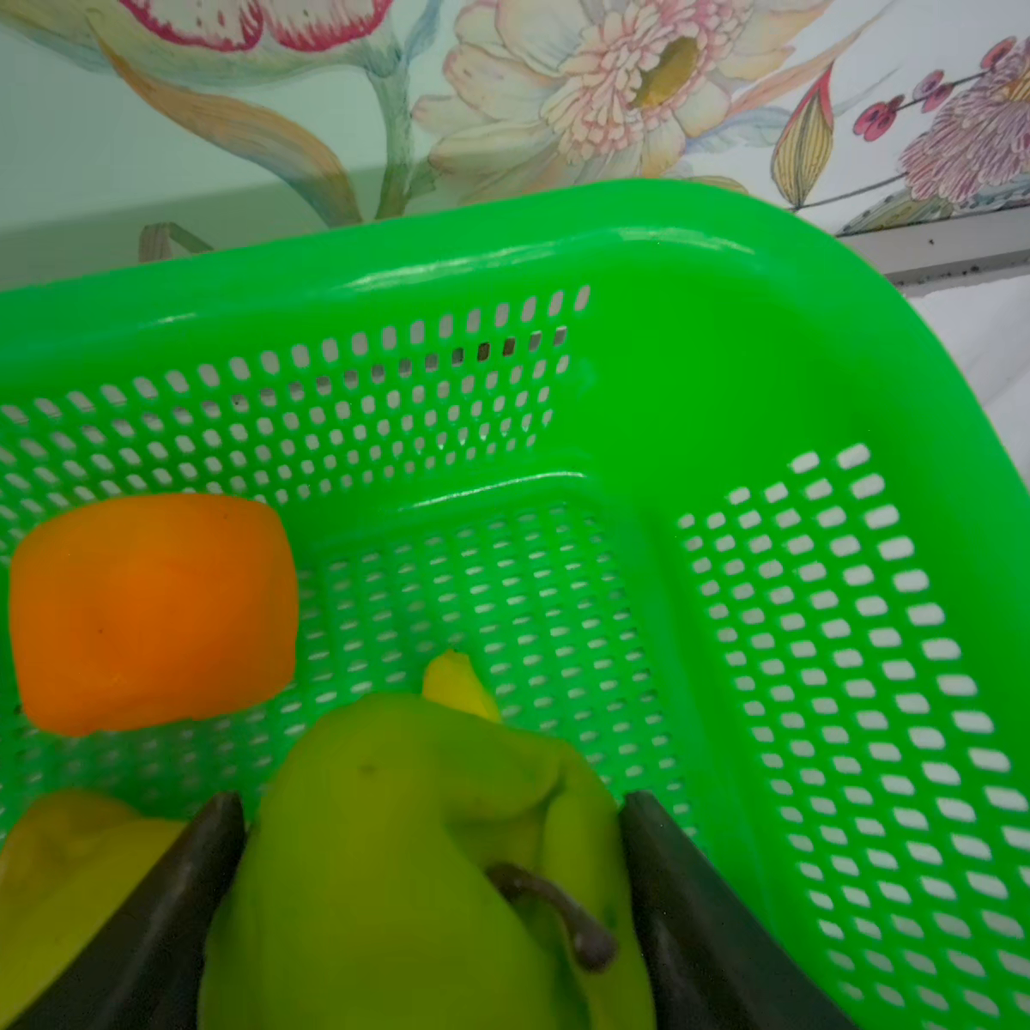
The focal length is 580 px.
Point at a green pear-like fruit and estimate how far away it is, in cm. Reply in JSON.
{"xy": [431, 892], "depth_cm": 6.8}
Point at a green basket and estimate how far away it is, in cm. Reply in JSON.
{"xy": [620, 448], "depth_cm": 19.3}
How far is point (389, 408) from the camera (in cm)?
16.5
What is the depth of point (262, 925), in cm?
7.0
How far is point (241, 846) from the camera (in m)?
0.084
